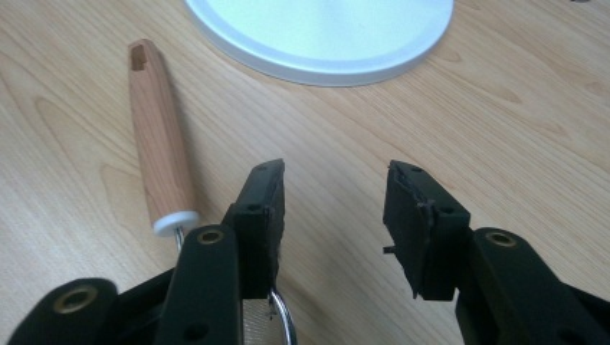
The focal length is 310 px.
[INFO] the spot at column 16, row 213 or the spot at column 448, row 71 in front: spot at column 16, row 213
[INFO] the spot at column 179, row 22 range from camera (cm): 21.1
[INFO] distance from camera to the spot at column 167, row 32 (cm): 20.6
[INFO] less depth (the spot at column 420, row 196 vs the spot at column 124, row 49): spot at column 420, row 196
